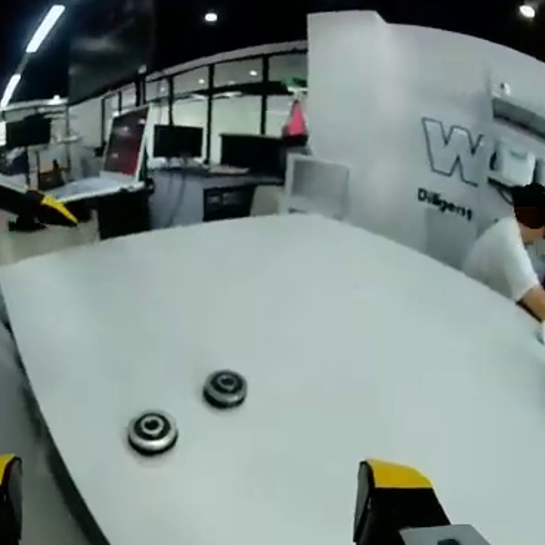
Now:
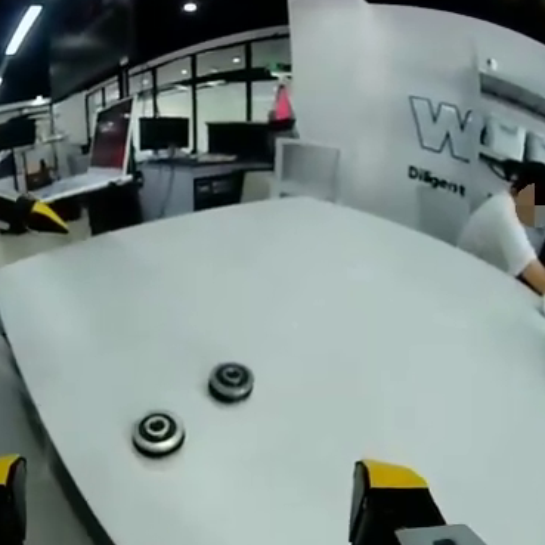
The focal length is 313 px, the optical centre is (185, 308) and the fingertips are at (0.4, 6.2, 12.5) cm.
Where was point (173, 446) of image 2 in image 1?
[166, 444]
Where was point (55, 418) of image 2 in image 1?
[54, 414]
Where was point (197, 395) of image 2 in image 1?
[192, 399]
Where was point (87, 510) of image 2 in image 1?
[81, 504]
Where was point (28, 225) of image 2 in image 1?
[37, 217]
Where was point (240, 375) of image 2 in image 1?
[234, 383]
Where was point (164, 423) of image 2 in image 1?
[159, 422]
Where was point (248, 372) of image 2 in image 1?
[243, 381]
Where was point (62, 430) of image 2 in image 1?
[61, 426]
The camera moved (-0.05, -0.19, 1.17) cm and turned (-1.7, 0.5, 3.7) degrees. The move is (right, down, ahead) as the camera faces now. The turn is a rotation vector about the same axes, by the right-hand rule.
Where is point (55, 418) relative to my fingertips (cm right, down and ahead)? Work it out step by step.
Same point in image 1: (54, 414)
Lens distortion: too large to triangulate
Depth ≈ 26.2 cm
Right of the camera ≈ -12.1 cm
Down from the camera ≈ 10.3 cm
Offset = (right, down, depth) − fingertips = (-12.1, 10.3, 26.2) − (0.4, 6.2, 12.5) = (-12.5, 4.1, 13.7) cm
Would the fingertips close on that exact spot? no
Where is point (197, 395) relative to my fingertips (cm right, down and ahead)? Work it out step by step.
Same point in image 1: (192, 399)
Lens distortion: small
Corrected for the turn = (192, 399) rotated by (1.7, -0.5, -3.7) degrees = (195, 388)
Disparity in y = 388 − 395 = -7 px, too small to triangulate
Depth ≈ 29.2 cm
Right of the camera ≈ 1.2 cm
Down from the camera ≈ 8.3 cm
Offset = (right, down, depth) − fingertips = (1.2, 8.3, 29.2) − (0.4, 6.2, 12.5) = (0.8, 2.1, 16.7) cm
Would the fingertips close on that exact spot? no
